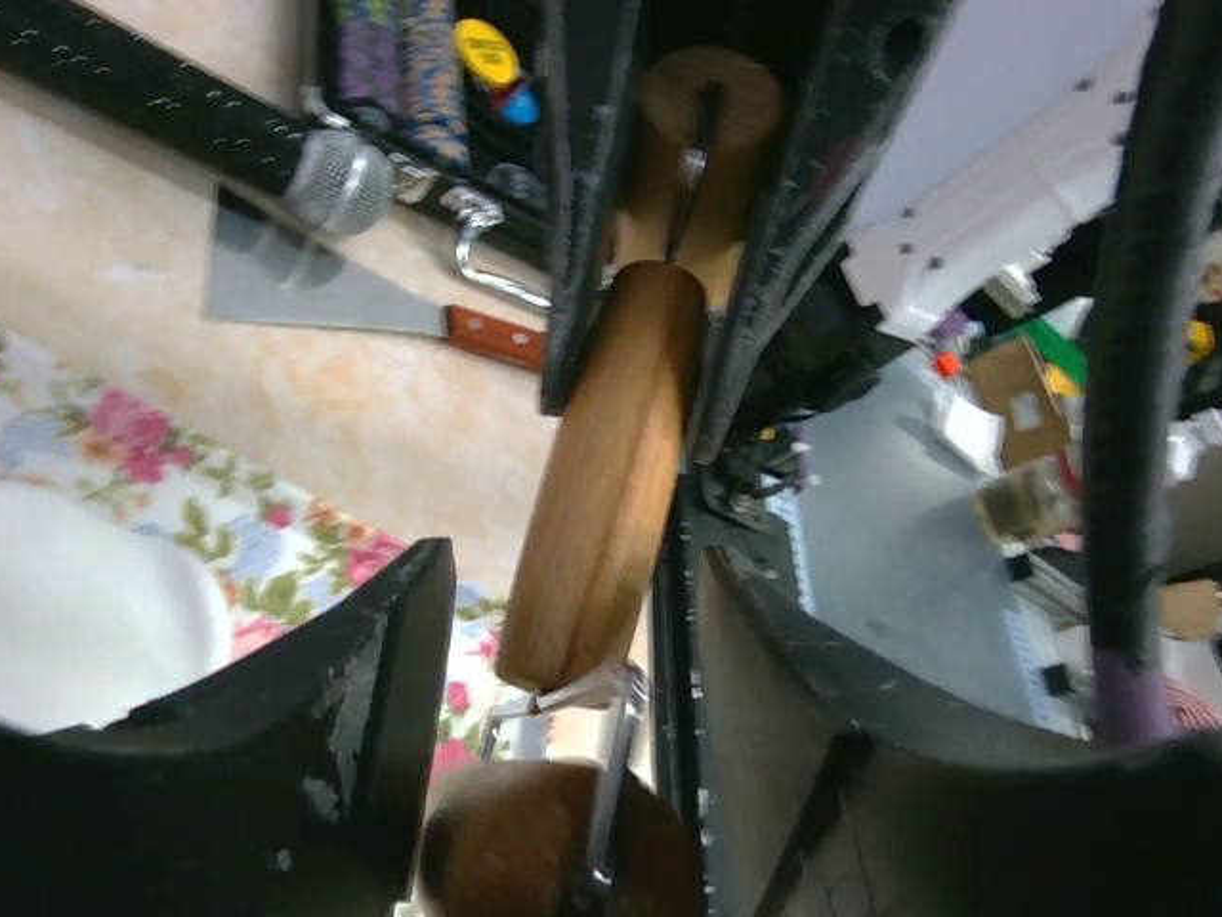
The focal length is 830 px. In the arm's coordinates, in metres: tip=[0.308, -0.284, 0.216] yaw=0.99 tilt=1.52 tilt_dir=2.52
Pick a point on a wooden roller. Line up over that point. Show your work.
Wooden roller: pixel (598, 524)
Spot straight below the gripper: (569, 565)
Gap right in the image ~ 0.002 m
Gap up in the image ~ 0.006 m
Image right, in the arm's axes = (cos(yaw), sin(yaw)) = (cos(0.99), sin(0.99)) = (0.549, 0.836)
Image up, in the arm's axes = (-sin(yaw), cos(yaw)) = (-0.836, 0.549)
Move = gap right * image right + gap up * image up = 0.002 * (0.549, 0.836) + 0.006 * (-0.836, 0.549) = (-0.004, 0.005) m
Goal = tip + move = (0.308, -0.284) + (-0.004, 0.005) = (0.304, -0.279) m
Distance to move = sqrt((-0.004)**2 + 0.005**2) = 0.006 m
Lined up to begin with (within 0.02 m)? 0.006 < 0.02, so yes
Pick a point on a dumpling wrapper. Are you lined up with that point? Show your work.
Dumpling wrapper: pixel (52, 619)
Spot straight below the gripper: (569, 565)
Gap right in the image ~ -0.066 m
Gap up in the image ~ 0.040 m (as if seen from straight overhead; perspective puts the point's pixel below the landing spot)
Image right, in the arm's axes = (cos(yaw), sin(yaw)) = (cos(0.99), sin(0.99)) = (0.549, 0.836)
Image up, in the arm's axes = (-sin(yaw), cos(yaw)) = (-0.836, 0.549)
Move = gap right * image right + gap up * image up = -0.066 * (0.549, 0.836) + 0.040 * (-0.836, 0.549) = (-0.070, -0.033) m
Goal = tip + move = (0.308, -0.284) + (-0.070, -0.033) = (0.238, -0.317) m
Distance to move = sqrt((-0.070)**2 + (-0.033)**2) = 0.077 m
Lined up (within 0.02 m)? 0.077 >= 0.02, so no
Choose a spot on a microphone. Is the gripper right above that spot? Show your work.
Microphone: pixel (310, 167)
Spot straight below the gripper: (569, 565)
Gap right in the image ~ -0.037 m
Gap up in the image ~ 0.273 m
Image right, in the arm's axes = (cos(yaw), sin(yaw)) = (cos(0.99), sin(0.99)) = (0.549, 0.836)
Image up, in the arm's axes = (-sin(yaw), cos(yaw)) = (-0.836, 0.549)
Move = gap right * image right + gap up * image up = -0.037 * (0.549, 0.836) + 0.273 * (-0.836, 0.549) = (-0.249, 0.119) m
Goal = tip + move = (0.308, -0.284) + (-0.249, 0.119) = (0.059, -0.165) m
Distance to move = sqrt((-0.249)**2 + 0.119**2) = 0.276 m
Lined up (within 0.02 m)? 0.276 >= 0.02, so no
